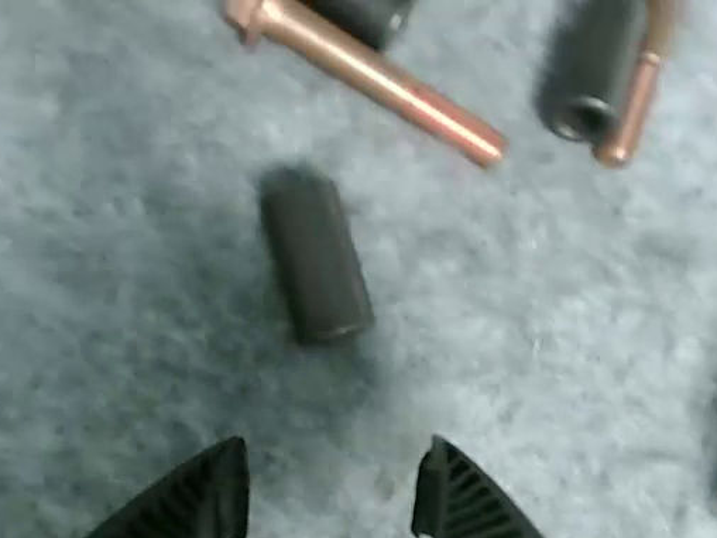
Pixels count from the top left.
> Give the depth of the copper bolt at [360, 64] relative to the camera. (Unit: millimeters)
About 146 millimeters.
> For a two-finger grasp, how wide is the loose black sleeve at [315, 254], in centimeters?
Looks like 2 centimeters.
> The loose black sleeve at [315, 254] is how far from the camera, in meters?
Looks like 0.14 meters.
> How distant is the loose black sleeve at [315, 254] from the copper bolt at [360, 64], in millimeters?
Approximately 47 millimeters.
